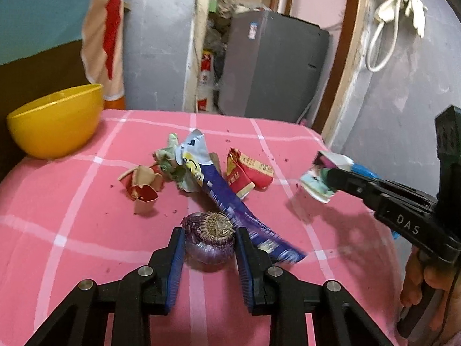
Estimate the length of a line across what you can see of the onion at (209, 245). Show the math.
True size ≈ 3.6 cm
Edges: (206, 211), (212, 266)
Apparent size = √((212 − 206)² + (266 − 211)²) = 55 px
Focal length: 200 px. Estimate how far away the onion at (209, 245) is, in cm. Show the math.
Depth = focal length × true size / apparent size = 200 × 3.6 / 55 = 13.1 cm
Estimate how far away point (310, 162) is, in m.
0.260
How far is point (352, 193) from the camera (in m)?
0.142
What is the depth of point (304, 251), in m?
0.149
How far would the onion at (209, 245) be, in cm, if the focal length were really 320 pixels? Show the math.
Depth = focal length × true size / apparent size = 320 × 3.6 / 55 = 20.9 cm
